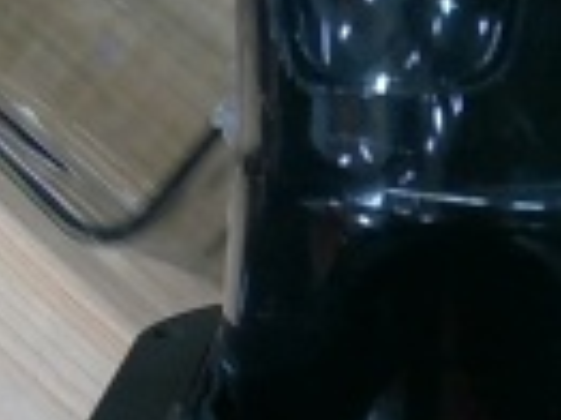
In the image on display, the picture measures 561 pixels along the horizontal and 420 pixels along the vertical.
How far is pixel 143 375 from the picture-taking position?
0.087 metres

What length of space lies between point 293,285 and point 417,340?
1.1 cm

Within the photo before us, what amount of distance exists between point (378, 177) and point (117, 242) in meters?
0.178

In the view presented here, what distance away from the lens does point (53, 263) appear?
0.794 ft

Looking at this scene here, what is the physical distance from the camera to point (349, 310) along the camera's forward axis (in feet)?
0.229

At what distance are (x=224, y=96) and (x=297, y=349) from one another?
17.0cm

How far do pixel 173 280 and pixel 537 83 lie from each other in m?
0.176

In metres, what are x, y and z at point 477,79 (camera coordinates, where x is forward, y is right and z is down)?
(0.066, 0.014, -0.009)

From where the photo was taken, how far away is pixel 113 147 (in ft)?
0.799

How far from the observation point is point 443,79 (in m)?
0.066

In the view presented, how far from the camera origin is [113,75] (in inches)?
9.74

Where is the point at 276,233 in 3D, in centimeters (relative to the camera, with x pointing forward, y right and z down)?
(7.3, 0.0, 0.2)

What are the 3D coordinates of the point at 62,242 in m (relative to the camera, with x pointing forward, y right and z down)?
(0.243, -0.055, 0.009)

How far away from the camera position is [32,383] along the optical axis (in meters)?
0.237

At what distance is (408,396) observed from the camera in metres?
0.069

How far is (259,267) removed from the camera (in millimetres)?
75

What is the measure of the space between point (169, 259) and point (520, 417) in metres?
0.173
